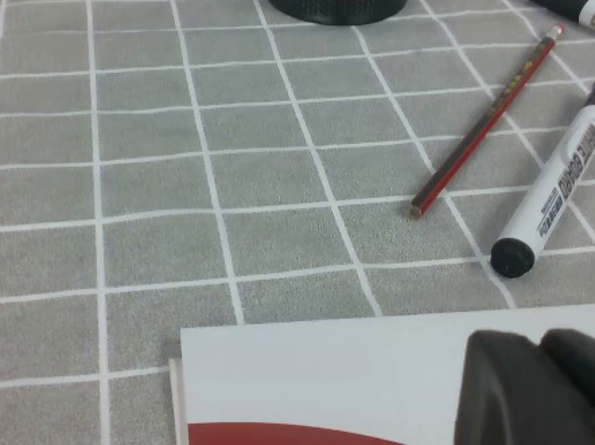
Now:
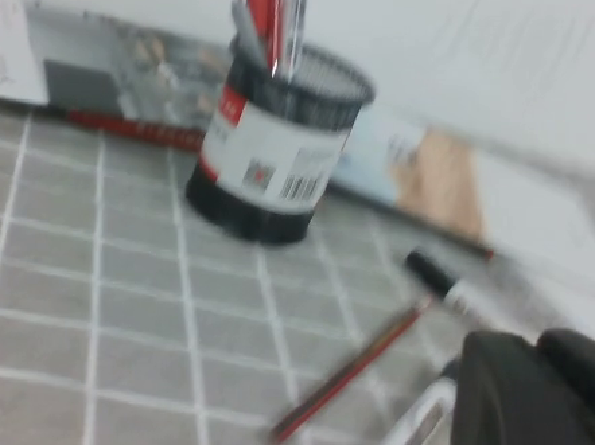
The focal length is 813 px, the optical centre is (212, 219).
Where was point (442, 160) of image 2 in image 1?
out of view
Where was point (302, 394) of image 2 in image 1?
[437, 159]
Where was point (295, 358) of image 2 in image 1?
[422, 126]
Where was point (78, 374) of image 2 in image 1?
[201, 200]
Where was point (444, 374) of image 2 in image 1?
[592, 96]
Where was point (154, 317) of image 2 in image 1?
[263, 127]
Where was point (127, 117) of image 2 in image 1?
out of view
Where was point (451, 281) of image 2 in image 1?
[582, 0]
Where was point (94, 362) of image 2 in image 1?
[215, 184]
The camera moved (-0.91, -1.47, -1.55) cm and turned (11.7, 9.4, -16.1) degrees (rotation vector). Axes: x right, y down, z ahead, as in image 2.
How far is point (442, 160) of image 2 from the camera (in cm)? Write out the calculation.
In image 1: out of view, so can't triangulate
Depth by eye ≈ 66.4 cm
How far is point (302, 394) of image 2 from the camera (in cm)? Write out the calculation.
In image 1: (437, 159)
Lens distortion: small
Corrected for the turn = (437, 159) rotated by (-11.7, -9.4, 16.1) degrees = (286, 369)
Disparity in y = 369 - 394 = -25 px
Pixels from centre = 369 - 219 = 150 px
Depth = (focal length * move down - pixels from centre * move ahead) / disparity = (813 * (-1.47) - 150 * (-1.55)) / (-25) = (-1195.11 - (-232.5)) / (-25) = -962.61 / (-25) = 38.5 cm
